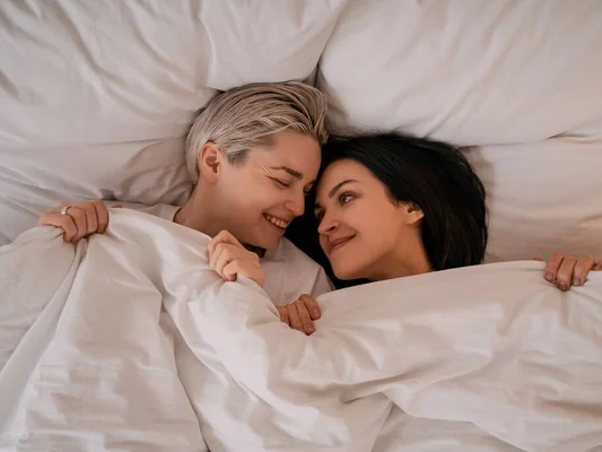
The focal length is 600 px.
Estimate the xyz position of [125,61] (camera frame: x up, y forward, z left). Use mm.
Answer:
(312, 1153, 332)

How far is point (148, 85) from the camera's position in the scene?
46.4 inches

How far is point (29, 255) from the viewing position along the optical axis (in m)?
1.00

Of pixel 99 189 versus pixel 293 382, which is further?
pixel 99 189

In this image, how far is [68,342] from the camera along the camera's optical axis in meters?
0.93

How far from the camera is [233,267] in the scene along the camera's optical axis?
1.03 m

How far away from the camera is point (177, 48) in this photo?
3.77 feet

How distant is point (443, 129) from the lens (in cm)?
127

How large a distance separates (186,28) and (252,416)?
706mm

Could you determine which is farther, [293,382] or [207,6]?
[207,6]

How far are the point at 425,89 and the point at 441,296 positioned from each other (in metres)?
0.43

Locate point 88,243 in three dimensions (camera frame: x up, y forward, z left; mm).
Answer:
(-31, 1091, 381)

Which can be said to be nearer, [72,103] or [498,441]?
[498,441]

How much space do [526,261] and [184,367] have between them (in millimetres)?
648

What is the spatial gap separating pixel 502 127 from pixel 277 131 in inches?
18.4

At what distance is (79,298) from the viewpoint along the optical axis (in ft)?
3.23

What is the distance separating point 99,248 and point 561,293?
822mm

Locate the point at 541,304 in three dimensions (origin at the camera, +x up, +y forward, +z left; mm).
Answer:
(-134, 1021, -410)

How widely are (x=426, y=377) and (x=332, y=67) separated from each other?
0.63m

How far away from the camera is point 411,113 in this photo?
125 centimetres

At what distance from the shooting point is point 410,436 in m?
1.00
